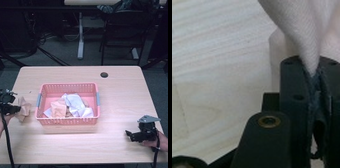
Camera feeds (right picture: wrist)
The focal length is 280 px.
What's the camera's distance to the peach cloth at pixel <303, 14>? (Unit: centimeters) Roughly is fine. Estimated at 10 cm.
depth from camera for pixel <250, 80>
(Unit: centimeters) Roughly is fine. It's roughly 18 cm from the lens.
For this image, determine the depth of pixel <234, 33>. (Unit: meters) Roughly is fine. Its depth is about 0.18 m.
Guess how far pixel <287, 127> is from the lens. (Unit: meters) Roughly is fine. The depth is 0.07 m.
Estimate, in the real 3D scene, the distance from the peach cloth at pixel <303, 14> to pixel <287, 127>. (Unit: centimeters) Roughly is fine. Roughly 5 cm in a straight line.
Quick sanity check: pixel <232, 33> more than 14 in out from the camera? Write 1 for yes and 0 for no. 0
